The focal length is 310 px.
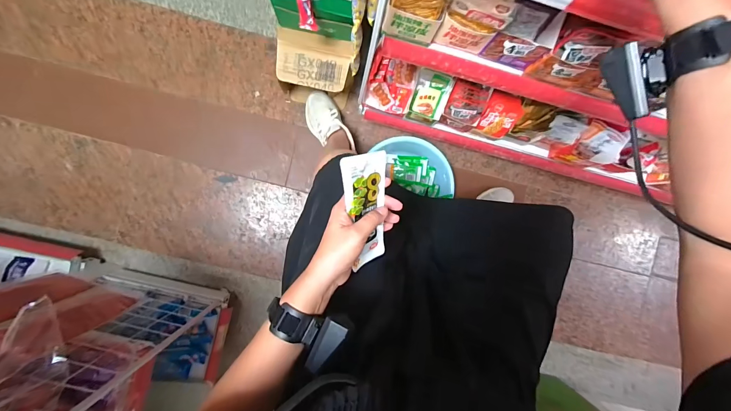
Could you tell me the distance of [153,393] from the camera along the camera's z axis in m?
0.698

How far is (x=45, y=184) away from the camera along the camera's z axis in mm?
967

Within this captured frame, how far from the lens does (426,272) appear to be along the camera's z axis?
0.644 meters

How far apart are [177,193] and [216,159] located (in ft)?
0.524

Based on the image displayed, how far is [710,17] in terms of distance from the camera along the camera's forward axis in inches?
9.33

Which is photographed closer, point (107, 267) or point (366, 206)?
point (366, 206)

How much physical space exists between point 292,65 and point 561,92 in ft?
2.070

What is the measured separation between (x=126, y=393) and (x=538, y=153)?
1.158m

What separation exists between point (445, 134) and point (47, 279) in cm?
94.7

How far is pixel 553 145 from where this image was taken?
88.9cm

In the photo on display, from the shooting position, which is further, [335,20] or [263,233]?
[263,233]

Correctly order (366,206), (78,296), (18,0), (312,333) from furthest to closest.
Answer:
(18,0), (78,296), (366,206), (312,333)

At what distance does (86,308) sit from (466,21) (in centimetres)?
79.1

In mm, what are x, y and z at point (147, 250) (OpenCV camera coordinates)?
(-656, 136, 932)

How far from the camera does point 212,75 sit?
969 millimetres

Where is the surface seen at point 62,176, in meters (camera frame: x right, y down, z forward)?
(-0.928, -0.088, 0.949)

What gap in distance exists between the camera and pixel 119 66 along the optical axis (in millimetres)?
928

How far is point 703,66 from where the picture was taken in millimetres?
240

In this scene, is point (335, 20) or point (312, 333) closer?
point (312, 333)

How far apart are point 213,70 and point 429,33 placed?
72.3 cm

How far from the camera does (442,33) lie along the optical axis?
57.1 cm

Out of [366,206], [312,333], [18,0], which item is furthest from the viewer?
[18,0]

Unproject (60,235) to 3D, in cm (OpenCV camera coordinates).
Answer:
(-91.7, 9.0, 93.2)
